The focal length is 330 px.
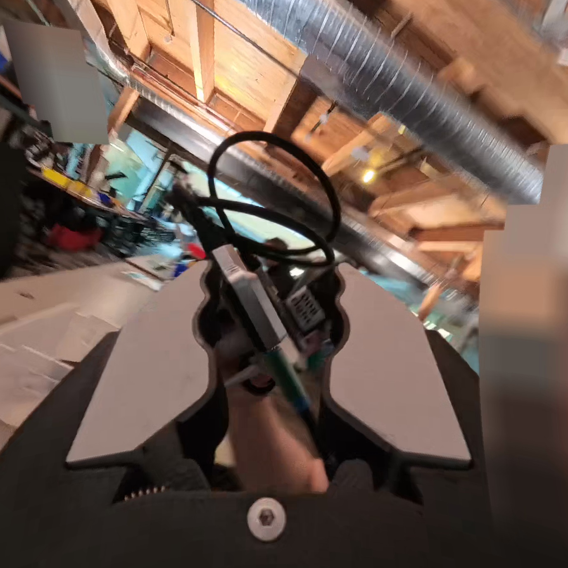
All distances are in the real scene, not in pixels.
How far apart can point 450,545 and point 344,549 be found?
1.5 cm

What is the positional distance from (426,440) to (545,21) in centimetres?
291.7

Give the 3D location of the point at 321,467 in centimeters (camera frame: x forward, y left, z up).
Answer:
(45.3, -5.0, -25.1)

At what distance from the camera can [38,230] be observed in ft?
11.905

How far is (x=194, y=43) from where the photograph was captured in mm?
4168

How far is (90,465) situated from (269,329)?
0.319ft

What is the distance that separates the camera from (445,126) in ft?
8.191

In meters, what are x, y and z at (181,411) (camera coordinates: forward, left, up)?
(0.069, 0.022, -0.027)

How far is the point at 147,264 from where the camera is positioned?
84.19 inches

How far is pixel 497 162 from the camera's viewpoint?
2625 mm

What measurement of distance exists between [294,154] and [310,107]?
510.7cm

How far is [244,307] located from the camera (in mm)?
149

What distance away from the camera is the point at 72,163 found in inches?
173.40

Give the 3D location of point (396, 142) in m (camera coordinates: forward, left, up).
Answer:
(4.002, -1.328, 1.678)

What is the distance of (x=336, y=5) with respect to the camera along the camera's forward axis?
7.117 ft

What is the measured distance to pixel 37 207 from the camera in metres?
4.399
